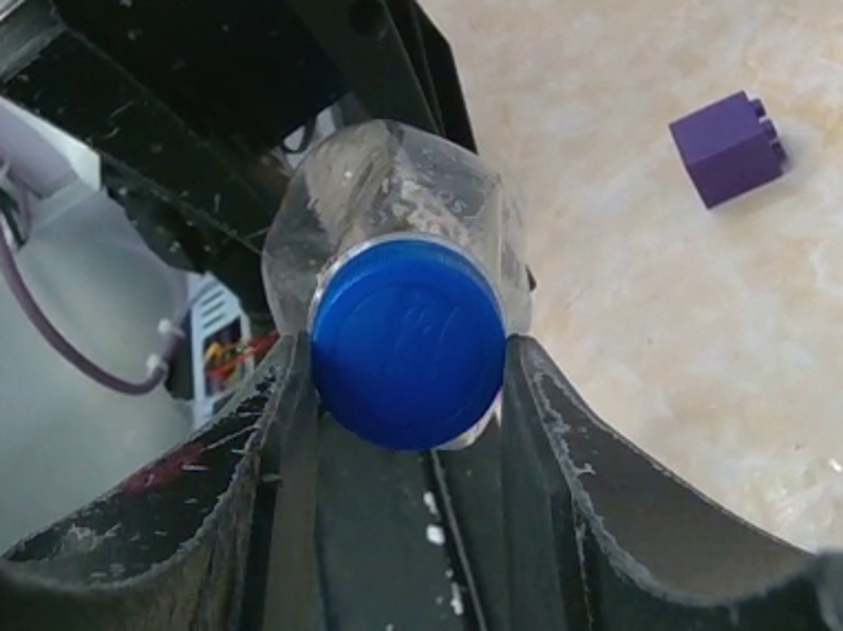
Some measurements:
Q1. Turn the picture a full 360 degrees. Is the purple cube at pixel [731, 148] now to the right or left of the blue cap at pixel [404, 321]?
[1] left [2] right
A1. [2]

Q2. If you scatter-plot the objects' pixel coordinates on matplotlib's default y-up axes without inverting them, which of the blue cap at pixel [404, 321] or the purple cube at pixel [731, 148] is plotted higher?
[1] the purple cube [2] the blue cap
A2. [2]

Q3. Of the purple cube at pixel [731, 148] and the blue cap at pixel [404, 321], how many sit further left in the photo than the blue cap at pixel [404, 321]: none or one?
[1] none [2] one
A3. [1]

